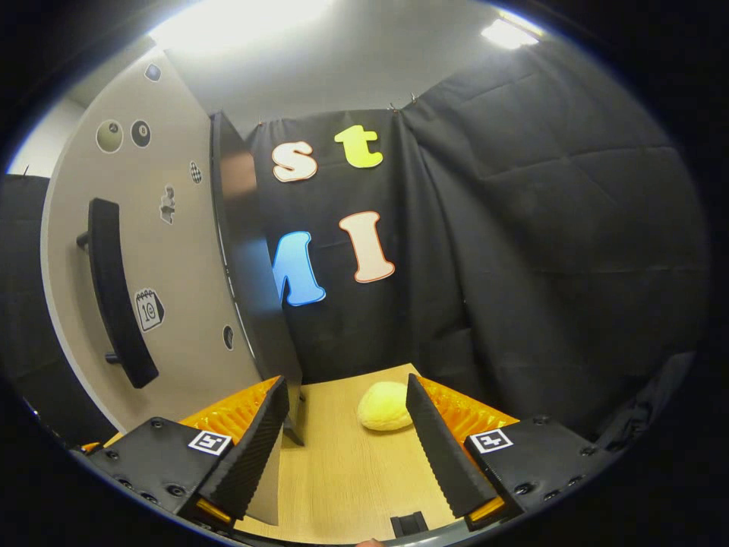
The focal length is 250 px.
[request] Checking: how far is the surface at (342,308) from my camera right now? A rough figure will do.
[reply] Its depth is about 87 cm.
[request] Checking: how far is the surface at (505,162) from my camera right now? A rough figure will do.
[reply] Its depth is about 56 cm.
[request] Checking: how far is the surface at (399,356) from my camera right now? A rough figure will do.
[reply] Its depth is about 89 cm.
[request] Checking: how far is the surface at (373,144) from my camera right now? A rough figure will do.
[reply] Its depth is about 88 cm.
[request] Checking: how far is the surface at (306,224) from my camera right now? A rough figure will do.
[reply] Its depth is about 85 cm.
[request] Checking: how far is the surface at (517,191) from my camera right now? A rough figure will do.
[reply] Its depth is about 56 cm.
